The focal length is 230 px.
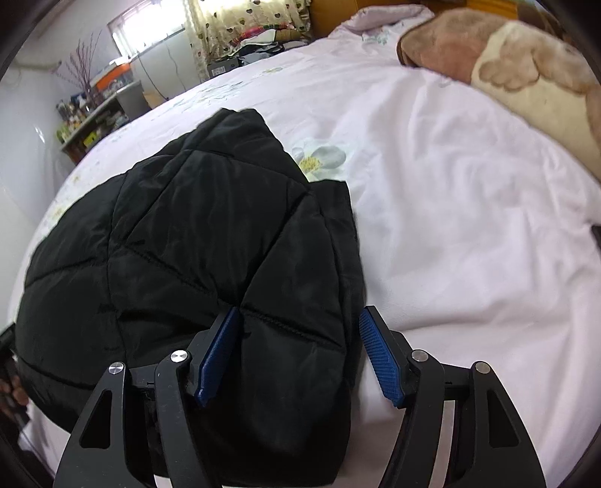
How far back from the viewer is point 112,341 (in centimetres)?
9.6

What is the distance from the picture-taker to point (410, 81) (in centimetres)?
30.6

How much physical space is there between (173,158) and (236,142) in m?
0.05

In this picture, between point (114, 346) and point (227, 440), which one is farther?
point (114, 346)

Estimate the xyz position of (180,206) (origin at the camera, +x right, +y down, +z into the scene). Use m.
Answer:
(-0.070, -0.027, 0.123)

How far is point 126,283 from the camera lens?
0.349 feet

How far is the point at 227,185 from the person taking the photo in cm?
12.7

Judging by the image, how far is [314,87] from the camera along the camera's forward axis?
0.36 m

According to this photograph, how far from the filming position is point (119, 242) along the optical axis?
0.12 meters

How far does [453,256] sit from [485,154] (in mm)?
165

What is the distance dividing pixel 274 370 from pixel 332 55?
30.35 inches

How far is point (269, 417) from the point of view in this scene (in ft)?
0.27

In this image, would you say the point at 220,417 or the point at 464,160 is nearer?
the point at 220,417

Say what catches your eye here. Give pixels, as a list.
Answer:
- brown bear-print blanket [526, 64]

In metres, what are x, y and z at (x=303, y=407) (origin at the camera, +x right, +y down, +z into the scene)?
(0.002, 0.069, 0.085)

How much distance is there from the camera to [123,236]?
0.12 m

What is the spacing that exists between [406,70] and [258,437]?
0.62 m

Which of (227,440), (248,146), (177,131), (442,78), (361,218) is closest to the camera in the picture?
(227,440)
